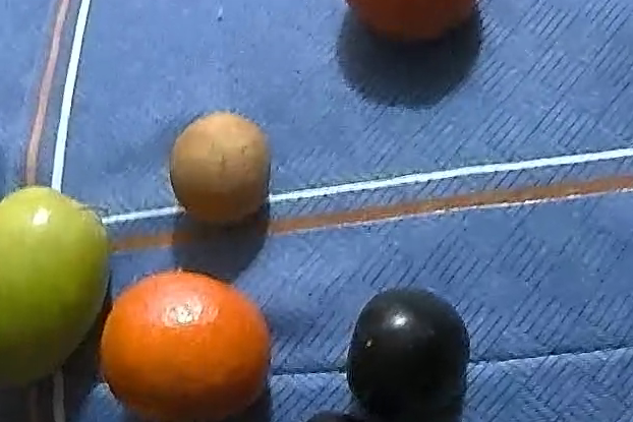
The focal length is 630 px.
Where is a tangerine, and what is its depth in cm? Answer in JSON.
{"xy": [182, 341], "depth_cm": 12.1}
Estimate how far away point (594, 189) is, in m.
0.138
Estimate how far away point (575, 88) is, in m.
0.143
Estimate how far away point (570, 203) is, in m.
0.139
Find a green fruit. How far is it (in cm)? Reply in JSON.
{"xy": [30, 272], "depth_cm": 13.1}
